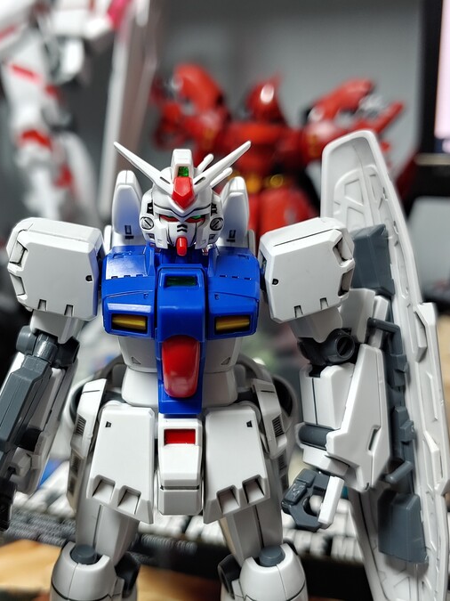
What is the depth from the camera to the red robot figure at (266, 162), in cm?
49.5
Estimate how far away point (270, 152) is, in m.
0.435
